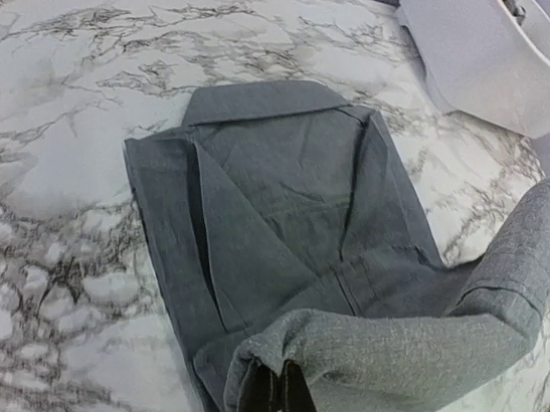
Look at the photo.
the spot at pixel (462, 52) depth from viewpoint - 34.9 cm
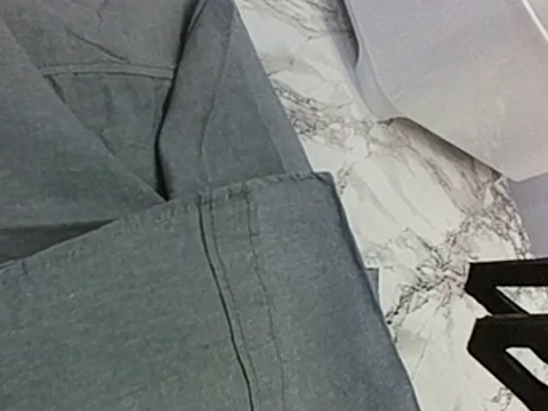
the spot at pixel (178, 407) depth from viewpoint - 19.9 cm
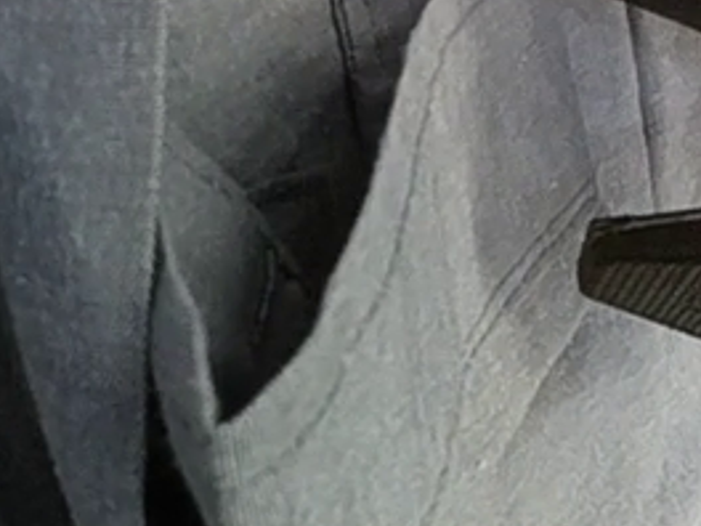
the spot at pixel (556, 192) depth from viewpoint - 16.9 cm
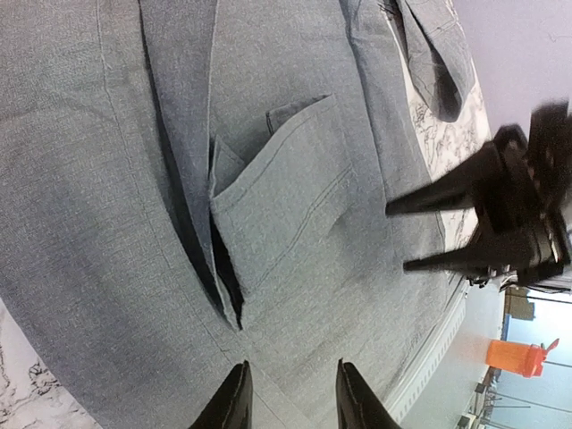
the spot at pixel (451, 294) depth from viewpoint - 37.1 cm
